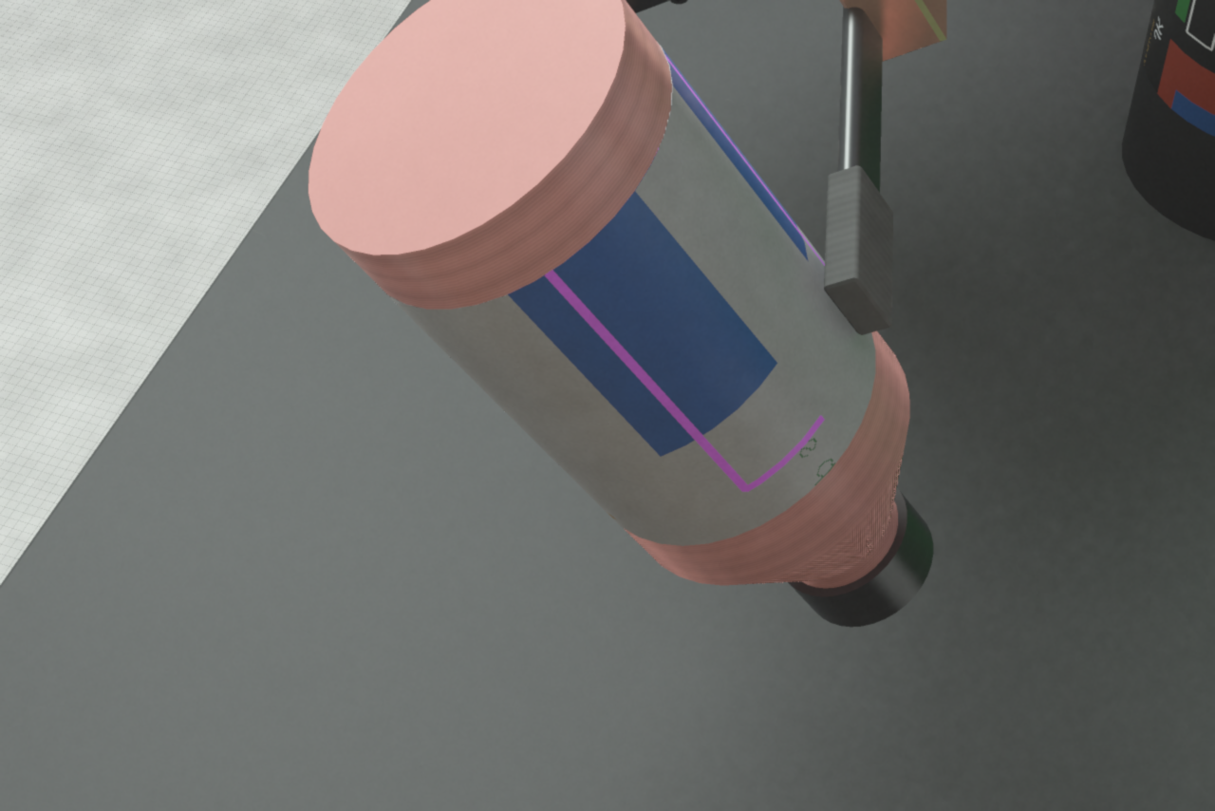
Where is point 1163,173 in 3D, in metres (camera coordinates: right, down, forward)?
(0.181, -0.076, 0.702)

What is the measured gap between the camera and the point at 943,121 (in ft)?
2.44

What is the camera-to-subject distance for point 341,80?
195.9 cm

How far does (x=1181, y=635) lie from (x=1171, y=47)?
0.20 m

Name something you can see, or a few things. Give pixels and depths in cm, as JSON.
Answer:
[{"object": "bottle", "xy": [626, 294], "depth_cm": 34.8}]

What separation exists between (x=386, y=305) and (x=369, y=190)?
330 mm

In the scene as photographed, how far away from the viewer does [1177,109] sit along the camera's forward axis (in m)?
0.68

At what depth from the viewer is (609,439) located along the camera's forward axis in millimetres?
372

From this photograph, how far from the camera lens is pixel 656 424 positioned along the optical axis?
1.211ft

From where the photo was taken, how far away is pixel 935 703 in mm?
578

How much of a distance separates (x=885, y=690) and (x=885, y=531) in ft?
0.52

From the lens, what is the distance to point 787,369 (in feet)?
1.23

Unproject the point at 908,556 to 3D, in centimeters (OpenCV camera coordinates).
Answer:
(6.1, 3.1, 43.9)

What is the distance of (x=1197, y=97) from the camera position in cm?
67.3

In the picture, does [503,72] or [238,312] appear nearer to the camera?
[503,72]

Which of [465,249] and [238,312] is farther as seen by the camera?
[238,312]

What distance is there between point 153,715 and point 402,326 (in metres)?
0.16

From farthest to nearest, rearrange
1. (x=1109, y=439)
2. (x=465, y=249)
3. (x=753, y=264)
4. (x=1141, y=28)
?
(x=1141, y=28) > (x=1109, y=439) > (x=753, y=264) > (x=465, y=249)
